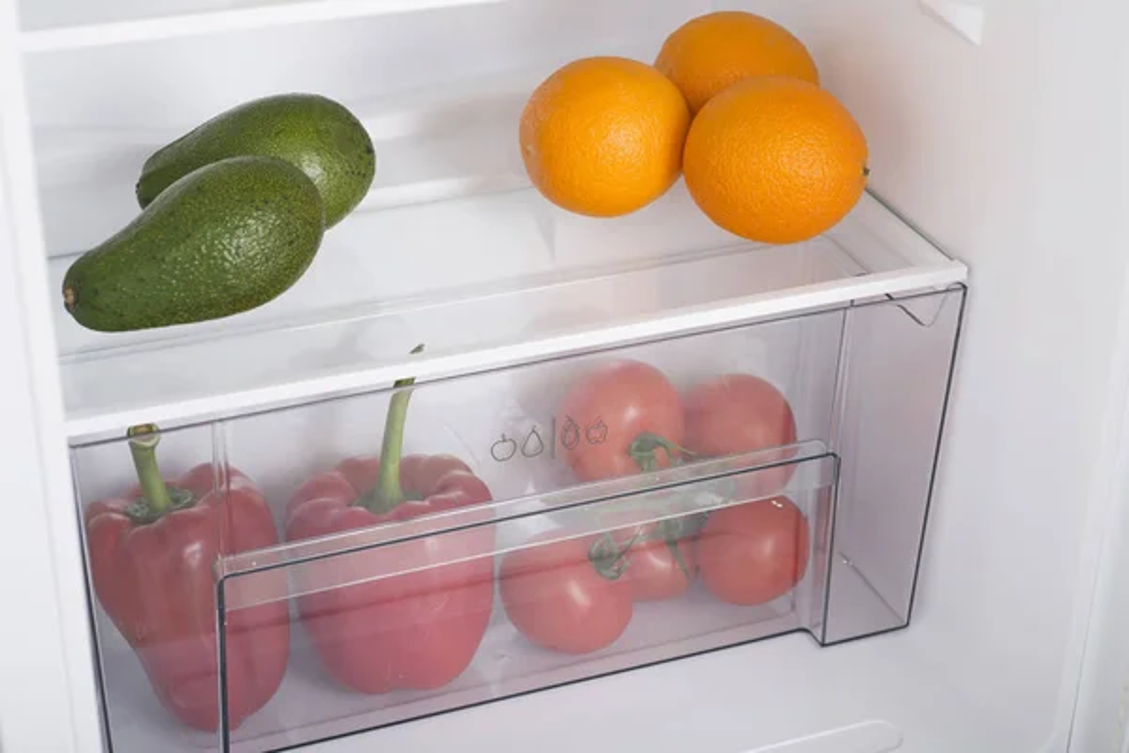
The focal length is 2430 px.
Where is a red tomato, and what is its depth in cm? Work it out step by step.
Position in the image: (567, 593)
Opposite edges: (501, 567), (629, 618)
Apparent size = sqrt((629 - 501)**2 + (618 - 567)**2) = 138 px
True size ~ 6.1 cm
Depth = focal length * true size / apparent size = 2430 * 6.1 / 138 = 107.4 cm
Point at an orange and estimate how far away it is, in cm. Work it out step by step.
Position in the image: (776, 160)
Opposite edges: (685, 153), (868, 170)
Apparent size = sqrt((868 - 685)**2 + (170 - 153)**2) = 184 px
True size ~ 7.7 cm
Depth = focal length * true size / apparent size = 2430 * 7.7 / 184 = 101.7 cm
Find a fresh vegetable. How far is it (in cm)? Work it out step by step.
Position in the image: (399, 580)
Opposite edges: (399, 384), (399, 686)
Apparent size = 686 - 384 = 302 px
True size ~ 13.0 cm
Depth = focal length * true size / apparent size = 2430 * 13.0 / 302 = 104.6 cm
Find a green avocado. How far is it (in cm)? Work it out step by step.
Position in the image: (202, 249)
Opposite edges: (66, 309), (318, 194)
Apparent size = sqrt((318 - 66)**2 + (309 - 194)**2) = 277 px
True size ~ 10.8 cm
Depth = focal length * true size / apparent size = 2430 * 10.8 / 277 = 94.7 cm
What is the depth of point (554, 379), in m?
1.05
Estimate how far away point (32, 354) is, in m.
0.88
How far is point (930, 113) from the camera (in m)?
1.06
